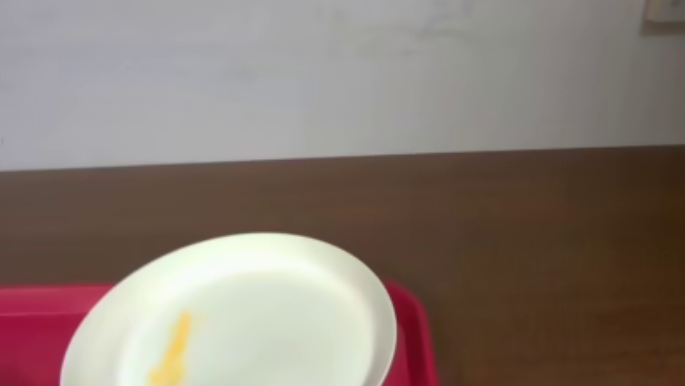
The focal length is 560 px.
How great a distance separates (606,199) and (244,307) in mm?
358

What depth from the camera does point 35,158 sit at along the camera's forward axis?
632 millimetres

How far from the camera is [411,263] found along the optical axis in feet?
1.442

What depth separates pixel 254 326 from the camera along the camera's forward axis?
356 millimetres

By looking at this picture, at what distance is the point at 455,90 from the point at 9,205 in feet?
1.522

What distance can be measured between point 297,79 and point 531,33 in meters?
0.250

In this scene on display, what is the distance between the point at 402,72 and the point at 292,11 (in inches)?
5.04

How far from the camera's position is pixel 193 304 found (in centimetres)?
37.3

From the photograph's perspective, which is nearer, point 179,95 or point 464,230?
point 464,230

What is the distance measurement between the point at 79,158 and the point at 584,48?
56.1 cm

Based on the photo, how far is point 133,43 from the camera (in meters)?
0.578

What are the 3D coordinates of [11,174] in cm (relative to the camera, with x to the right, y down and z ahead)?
(-35.8, -2.0, 62.9)

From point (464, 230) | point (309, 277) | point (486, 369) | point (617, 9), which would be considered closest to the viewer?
point (486, 369)

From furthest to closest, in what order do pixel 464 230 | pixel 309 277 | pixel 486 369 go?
pixel 464 230 → pixel 309 277 → pixel 486 369

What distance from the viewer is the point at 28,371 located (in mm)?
349

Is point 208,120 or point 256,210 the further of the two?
point 208,120

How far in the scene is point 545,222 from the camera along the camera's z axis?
1.596 ft

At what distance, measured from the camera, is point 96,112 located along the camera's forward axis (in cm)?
60.9

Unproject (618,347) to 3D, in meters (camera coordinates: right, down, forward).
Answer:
(0.178, 0.099, 0.341)

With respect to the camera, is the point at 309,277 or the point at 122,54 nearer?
the point at 309,277

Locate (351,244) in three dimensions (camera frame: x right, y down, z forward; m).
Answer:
(0.008, 0.043, 0.468)

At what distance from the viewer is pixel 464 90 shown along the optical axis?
0.603 m

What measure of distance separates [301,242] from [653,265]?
277 millimetres
